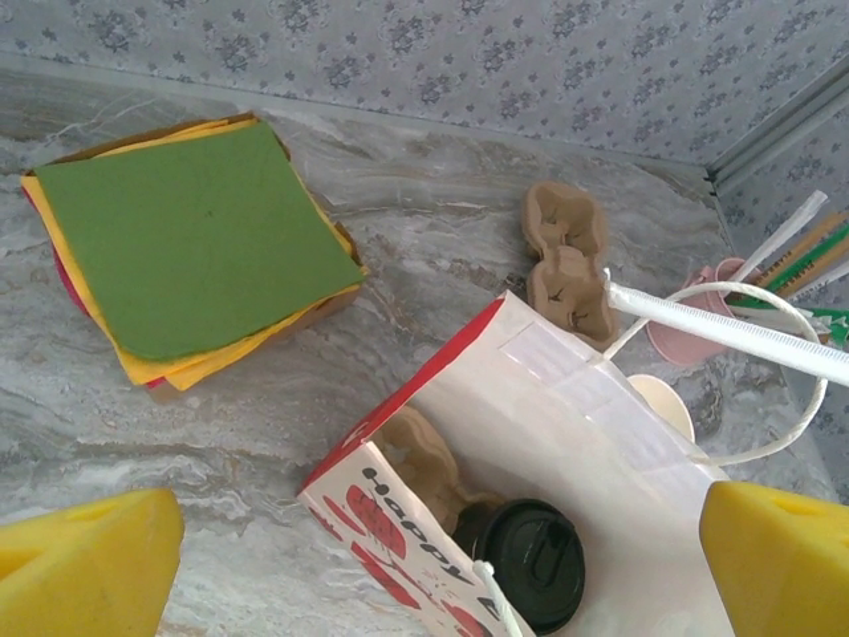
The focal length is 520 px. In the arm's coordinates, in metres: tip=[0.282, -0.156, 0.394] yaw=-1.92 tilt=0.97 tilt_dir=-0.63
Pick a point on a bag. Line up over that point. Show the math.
Bag: at (537, 417)
Where the gripper would land: (262, 567)
Error right in the image ≈ 0.152 m
Error up in the image ≈ 0.089 m
Image right, in the arm's axes = (cos(yaw), sin(yaw)) = (cos(-1.92), sin(-1.92)) = (-0.342, -0.940)
Image up, in the arm's axes = (-sin(yaw), cos(yaw)) = (0.940, -0.342)
Move = error right × image right + error up × image up = 0.152 × (-0.342, -0.940) + 0.089 × (0.940, -0.342) = (0.032, -0.173) m
Goal = tip + move = (0.282, -0.156) + (0.032, -0.173) = (0.314, -0.329) m
Length of the move = √(0.032² + (-0.173)²) = 0.176 m
Lined up before the move (within 0.02 m)? 0.176 ≥ 0.02, so no
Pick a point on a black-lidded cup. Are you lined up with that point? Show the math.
Black-lidded cup: at (525, 538)
Where the gripper would land: (262, 567)
Error right in the image ≈ 0.165 m
Error up in the image ≈ 0.018 m
Image right, in the arm's axes = (cos(yaw), sin(yaw)) = (cos(-1.92), sin(-1.92)) = (-0.342, -0.940)
Image up, in the arm's axes = (-sin(yaw), cos(yaw)) = (0.940, -0.342)
Move = error right × image right + error up × image up = 0.165 × (-0.342, -0.940) + 0.018 × (0.940, -0.342) = (-0.040, -0.161) m
Goal = tip + move = (0.282, -0.156) + (-0.040, -0.161) = (0.242, -0.317) m
Length of the move = √((-0.040)² + (-0.161)²) = 0.166 m
Lined up (within 0.02 m)? 0.166 ≥ 0.02, so no
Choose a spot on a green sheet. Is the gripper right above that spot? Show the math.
Green sheet: at (202, 244)
Where the gripper would land: (262, 567)
Error right in the image ≈ -0.089 m
Error up in the image ≈ 0.243 m
Image right, in the arm's axes = (cos(yaw), sin(yaw)) = (cos(-1.92), sin(-1.92)) = (-0.342, -0.940)
Image up, in the arm's axes = (-sin(yaw), cos(yaw)) = (0.940, -0.342)
Move = error right × image right + error up × image up = -0.089 × (-0.342, -0.940) + 0.243 × (0.940, -0.342) = (0.259, 0.001) m
Goal = tip + move = (0.282, -0.156) + (0.259, 0.001) = (0.541, -0.155) m
Length of the move = √(0.259² + 0.001²) = 0.259 m
Lined up (within 0.02 m)? 0.259 ≥ 0.02, so no
